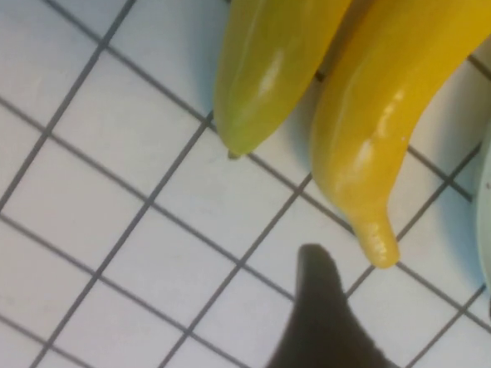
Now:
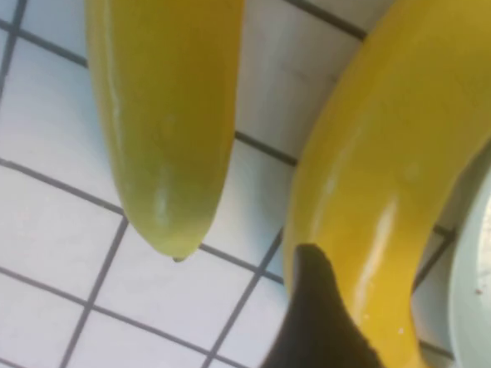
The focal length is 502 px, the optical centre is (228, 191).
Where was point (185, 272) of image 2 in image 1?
[238, 183]
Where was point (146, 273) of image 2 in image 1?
[206, 179]
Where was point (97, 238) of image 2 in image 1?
[173, 141]
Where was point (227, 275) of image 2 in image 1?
[271, 190]
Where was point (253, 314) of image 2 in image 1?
[285, 228]
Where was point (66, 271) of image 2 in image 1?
[139, 166]
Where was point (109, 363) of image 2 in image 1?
[152, 259]
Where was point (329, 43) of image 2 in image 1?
hidden
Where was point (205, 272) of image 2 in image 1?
[255, 184]
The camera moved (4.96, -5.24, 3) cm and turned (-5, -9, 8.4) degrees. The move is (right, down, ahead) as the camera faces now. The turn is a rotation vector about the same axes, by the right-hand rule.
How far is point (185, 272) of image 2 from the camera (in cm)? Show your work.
Match in image 1: (238, 183)
Lens distortion: small
Without the rotation = (238, 183) rotated by (5, 9, -8.4) degrees = (313, 131)
Parallax in y = 131 - 272 = -141 px
Pixels from centre = 131 - 191 = -60 px
Depth = (focal length * move down - pixels from centre * move ahead) / parallax = (502 * (-5.24) - (-60) * 3) / (-141) = (-2630.48 - (-180)) / (-141) = -2450.48 / (-141) = 17.4 cm
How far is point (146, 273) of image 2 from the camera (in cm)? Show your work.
Match in image 1: (206, 179)
Lens distortion: small
Without the rotation = (206, 179) rotated by (5, 9, -8.4) degrees = (280, 132)
Parallax in y = 132 - 273 = -141 px
Pixels from centre = 132 - 191 = -59 px
Depth = (focal length * move down - pixels from centre * move ahead) / parallax = (502 * (-5.24) - (-59) * 3) / (-141) = (-2630.48 - (-177)) / (-141) = -2453.48 / (-141) = 17.4 cm
